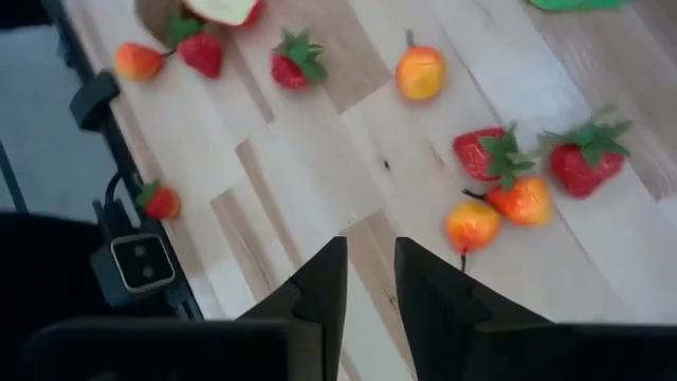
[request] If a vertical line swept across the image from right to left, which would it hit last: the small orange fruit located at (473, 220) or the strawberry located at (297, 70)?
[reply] the strawberry
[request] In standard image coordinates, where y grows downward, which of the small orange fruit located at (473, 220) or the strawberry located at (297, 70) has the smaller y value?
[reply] the strawberry
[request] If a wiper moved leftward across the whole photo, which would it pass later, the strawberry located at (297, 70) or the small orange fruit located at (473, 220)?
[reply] the strawberry
